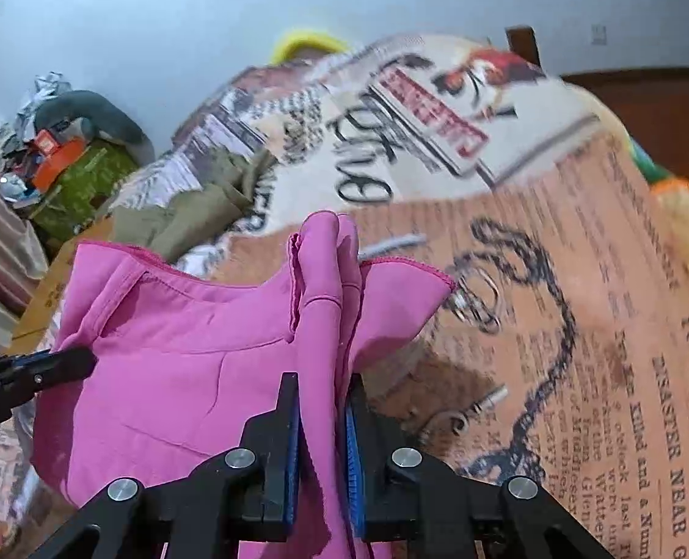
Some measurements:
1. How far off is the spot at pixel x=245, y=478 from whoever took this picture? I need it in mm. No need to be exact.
Approximately 69 mm
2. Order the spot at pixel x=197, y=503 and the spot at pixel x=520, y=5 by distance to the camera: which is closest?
The spot at pixel x=197, y=503
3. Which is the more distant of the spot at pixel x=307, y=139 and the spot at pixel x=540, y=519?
The spot at pixel x=307, y=139
